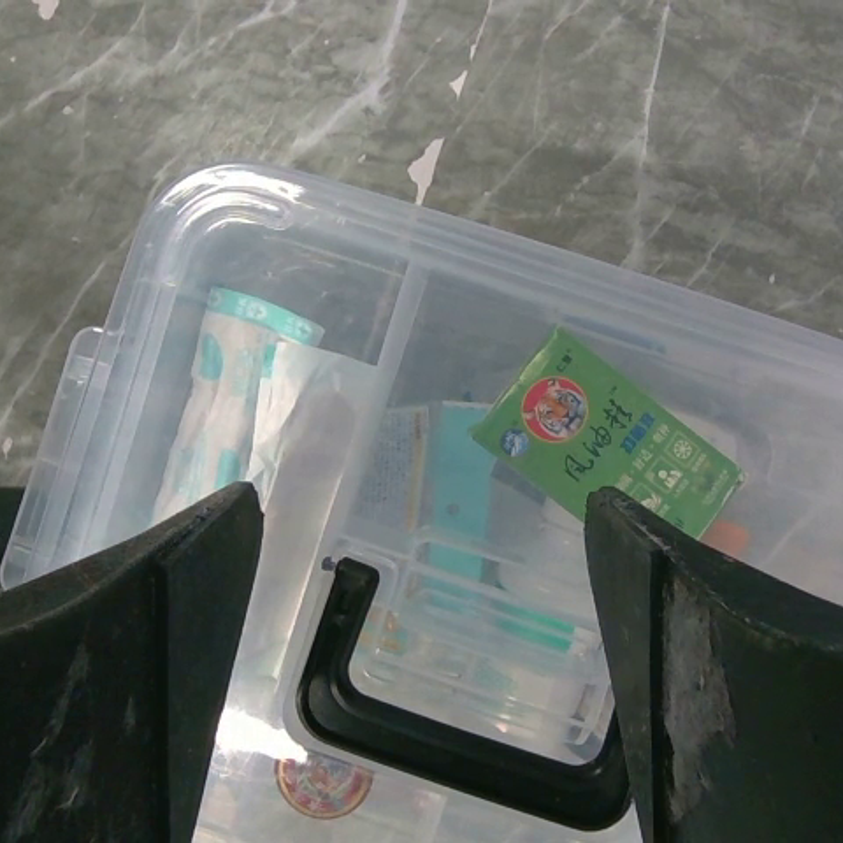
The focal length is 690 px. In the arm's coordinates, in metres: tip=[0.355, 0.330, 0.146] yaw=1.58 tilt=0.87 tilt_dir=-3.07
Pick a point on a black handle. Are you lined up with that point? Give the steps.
Black handle: pixel (585, 798)
Going straight down, the gripper lands at: (439, 488)
Error right in the image: about 0.033 m
Error up in the image: about -0.068 m
Image right, in the arm's axes = (cos(yaw), sin(yaw)) = (cos(1.58), sin(1.58)) = (-0.009, 1.000)
Image up, in the arm's axes = (-sin(yaw), cos(yaw)) = (-1.000, -0.009)
Move = error right * image right + error up * image up = 0.033 * (-0.009, 1.000) + (-0.068) * (-1.000, -0.009) = (0.068, 0.034) m
Target = tip + move = (0.355, 0.330) + (0.068, 0.034) = (0.423, 0.364) m
Length of the move = sqrt(0.068^2 + 0.034^2) = 0.076 m
Lined up (within 0.02 m)? 0.076 >= 0.02, so no
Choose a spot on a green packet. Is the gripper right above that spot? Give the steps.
Green packet: pixel (573, 425)
Going straight down, the gripper lands at: (439, 488)
Error right in the image: about 0.030 m
Error up in the image: about 0.015 m
Image right, in the arm's axes = (cos(yaw), sin(yaw)) = (cos(1.58), sin(1.58)) = (-0.009, 1.000)
Image up, in the arm's axes = (-sin(yaw), cos(yaw)) = (-1.000, -0.009)
Move = error right * image right + error up * image up = 0.030 * (-0.009, 1.000) + 0.015 * (-1.000, -0.009) = (-0.015, 0.030) m
Target = tip + move = (0.355, 0.330) + (-0.015, 0.030) = (0.340, 0.360) m
Length of the move = sqrt((-0.015)^2 + 0.030^2) = 0.034 m
Lined up (within 0.02 m)? 0.034 >= 0.02, so no
